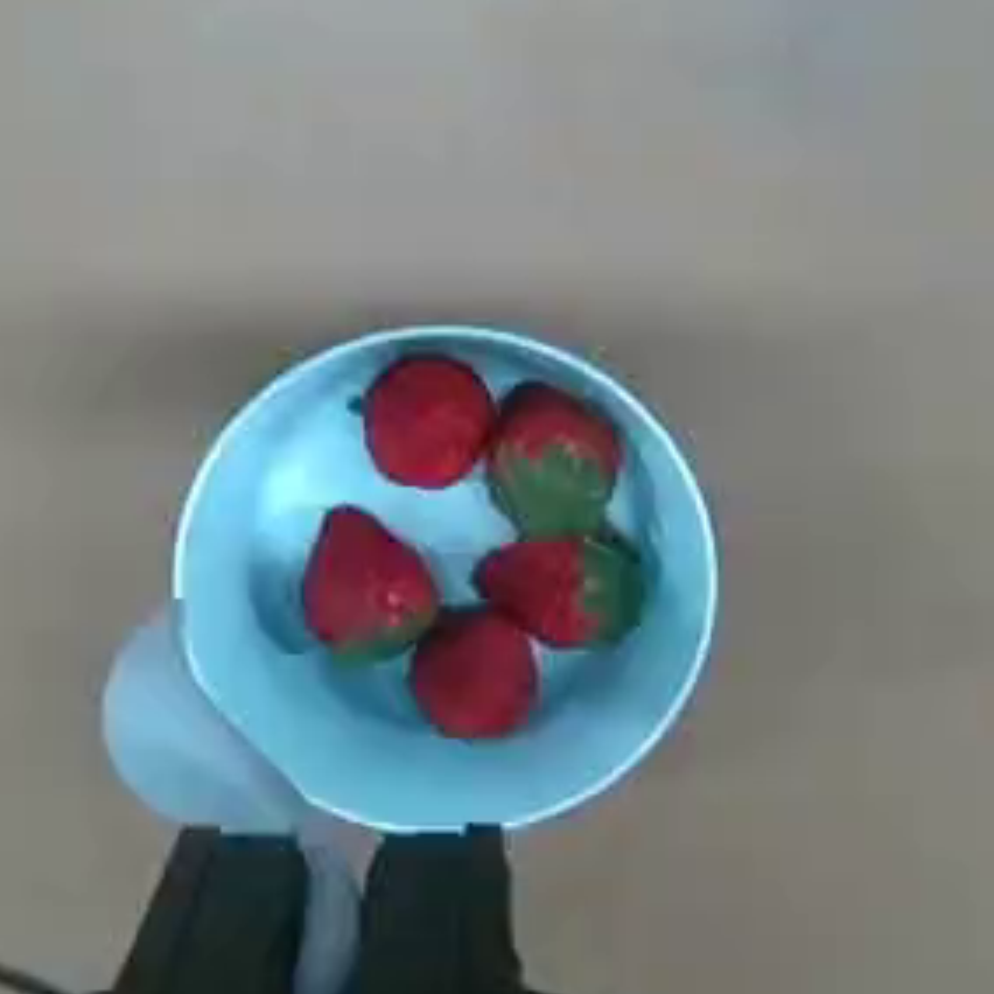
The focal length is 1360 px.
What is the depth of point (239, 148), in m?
0.320
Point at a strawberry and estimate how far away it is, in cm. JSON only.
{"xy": [474, 677], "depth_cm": 32.0}
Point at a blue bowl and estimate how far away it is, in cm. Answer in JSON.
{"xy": [341, 729], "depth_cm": 33.0}
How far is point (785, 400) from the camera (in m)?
0.336
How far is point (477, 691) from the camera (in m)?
0.320
